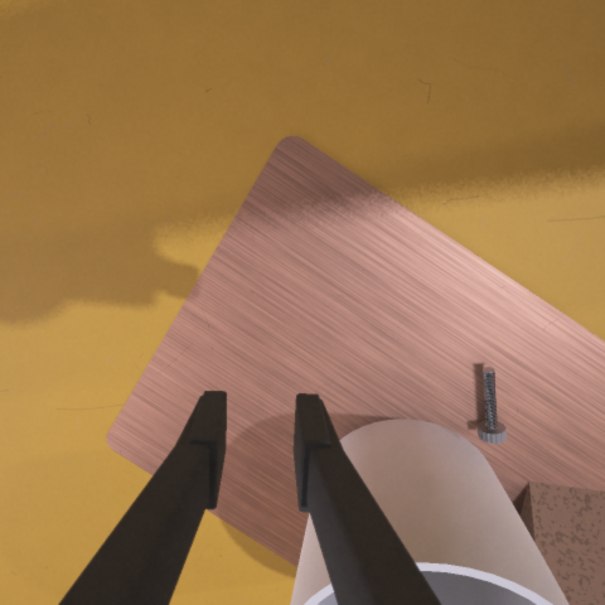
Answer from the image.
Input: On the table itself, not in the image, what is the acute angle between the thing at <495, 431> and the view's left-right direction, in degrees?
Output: 81 deg
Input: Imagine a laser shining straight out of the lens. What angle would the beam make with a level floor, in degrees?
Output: 71 deg
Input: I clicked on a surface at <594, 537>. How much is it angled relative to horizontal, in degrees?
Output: 45 deg
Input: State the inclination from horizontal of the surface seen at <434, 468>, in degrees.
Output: 86 deg
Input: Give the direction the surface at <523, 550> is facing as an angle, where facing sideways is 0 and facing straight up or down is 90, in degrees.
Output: 4 deg
